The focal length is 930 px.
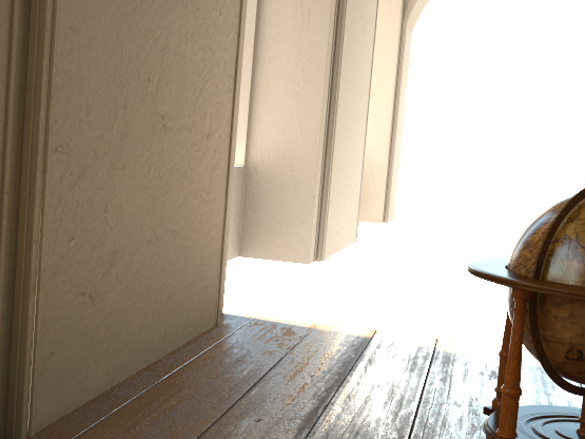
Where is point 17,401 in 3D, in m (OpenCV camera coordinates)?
(-1.25, 0.83, 4.38)

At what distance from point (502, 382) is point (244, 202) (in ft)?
24.2

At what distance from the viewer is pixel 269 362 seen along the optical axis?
6285 millimetres

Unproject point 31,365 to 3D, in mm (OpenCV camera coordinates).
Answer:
(-1200, 675, 4415)

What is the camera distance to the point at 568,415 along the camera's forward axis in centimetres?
459

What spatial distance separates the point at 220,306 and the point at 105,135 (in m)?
3.11

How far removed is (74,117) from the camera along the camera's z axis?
4.60 metres

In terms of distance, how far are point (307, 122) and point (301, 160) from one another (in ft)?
1.55

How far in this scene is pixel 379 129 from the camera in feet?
63.1

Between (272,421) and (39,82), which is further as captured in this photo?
(272,421)

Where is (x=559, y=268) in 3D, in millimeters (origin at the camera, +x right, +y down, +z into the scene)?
(1139, 209, 3914)

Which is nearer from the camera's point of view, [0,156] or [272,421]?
[0,156]

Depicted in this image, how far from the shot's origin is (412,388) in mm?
5851

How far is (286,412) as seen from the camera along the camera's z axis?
16.9ft

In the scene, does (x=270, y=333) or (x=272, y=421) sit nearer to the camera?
(x=272, y=421)

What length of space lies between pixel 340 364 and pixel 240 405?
1.32 m

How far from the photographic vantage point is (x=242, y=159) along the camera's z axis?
1169 centimetres

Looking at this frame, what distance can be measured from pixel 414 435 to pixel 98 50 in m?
2.56

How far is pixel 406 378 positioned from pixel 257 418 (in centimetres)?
146

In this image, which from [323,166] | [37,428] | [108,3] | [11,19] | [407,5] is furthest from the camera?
[407,5]

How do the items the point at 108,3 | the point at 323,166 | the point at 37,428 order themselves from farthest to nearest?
the point at 323,166
the point at 108,3
the point at 37,428

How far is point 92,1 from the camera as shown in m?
4.68

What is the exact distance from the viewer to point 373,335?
24.7ft
